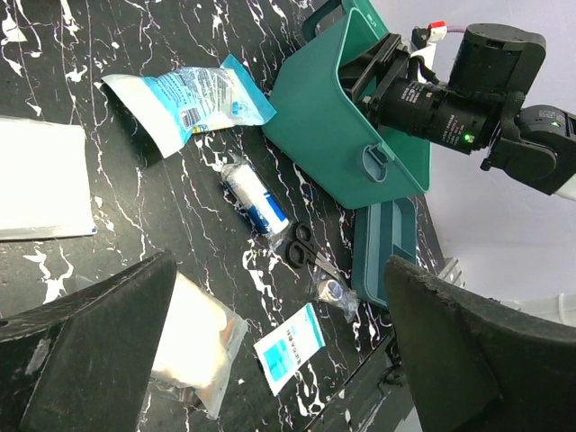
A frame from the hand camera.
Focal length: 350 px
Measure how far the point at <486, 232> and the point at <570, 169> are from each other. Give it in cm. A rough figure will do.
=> The direct distance between the point at <486, 232> and the point at <570, 169> works out to 48cm.
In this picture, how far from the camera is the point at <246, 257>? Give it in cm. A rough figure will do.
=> The point at <246, 257> is at a depth of 39cm.
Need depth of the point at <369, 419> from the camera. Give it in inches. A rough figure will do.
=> The point at <369, 419> lies at roughly 19in from the camera.
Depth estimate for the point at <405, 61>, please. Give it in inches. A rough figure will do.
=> Seen from the camera, the point at <405, 61> lies at a depth of 15in.
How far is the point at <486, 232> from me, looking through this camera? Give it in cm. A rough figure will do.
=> Seen from the camera, the point at <486, 232> lies at a depth of 76cm.
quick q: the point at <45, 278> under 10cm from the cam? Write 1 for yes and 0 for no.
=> 0
